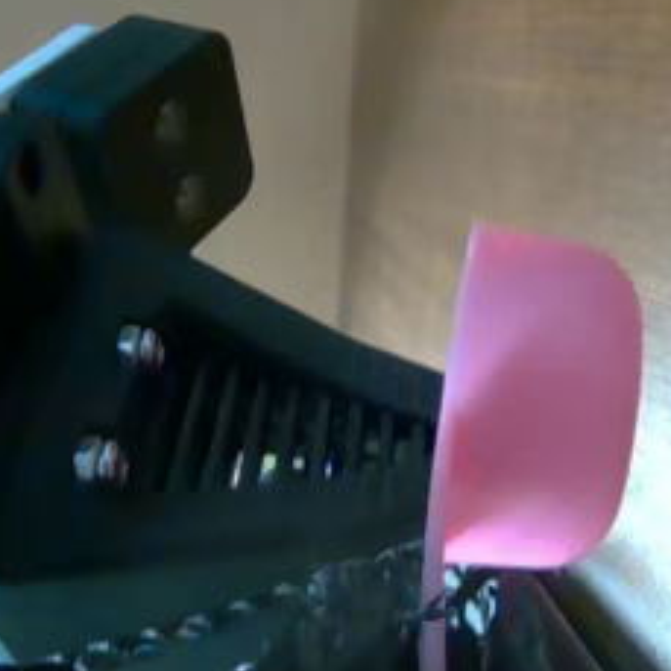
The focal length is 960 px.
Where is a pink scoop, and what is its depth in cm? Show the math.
Position in the image: (540, 405)
Edges: (443, 410), (632, 436)
Size in the image = sqrt((632 - 443)^2 + (436 - 410)^2) = 191 px
True size ≈ 2.2 cm
Distance = focal length * true size / size in the image = 960 * 2.2 / 191 = 11.1 cm
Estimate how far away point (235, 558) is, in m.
0.119
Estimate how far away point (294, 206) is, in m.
0.841
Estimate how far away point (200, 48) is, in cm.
19.5
